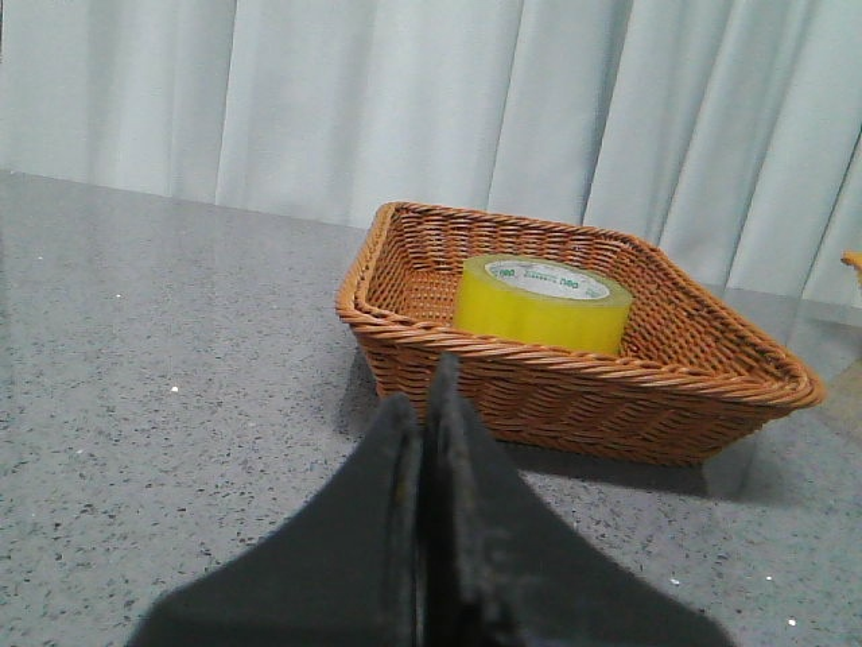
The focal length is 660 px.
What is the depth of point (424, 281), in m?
0.574
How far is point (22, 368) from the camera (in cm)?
34.3
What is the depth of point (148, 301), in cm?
45.8
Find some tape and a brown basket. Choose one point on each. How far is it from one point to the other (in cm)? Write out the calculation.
Tape: at (525, 299), depth ≈ 38.3 cm
Brown basket: at (698, 378), depth ≈ 29.6 cm
Offset across the image ≈ 7.3 cm
Depth offset = 38.3 − 29.6 = 8.7 cm
Distance = √(offset across the image² + depth offset²) = √(7.3² + 8.7²) = 11.4 cm
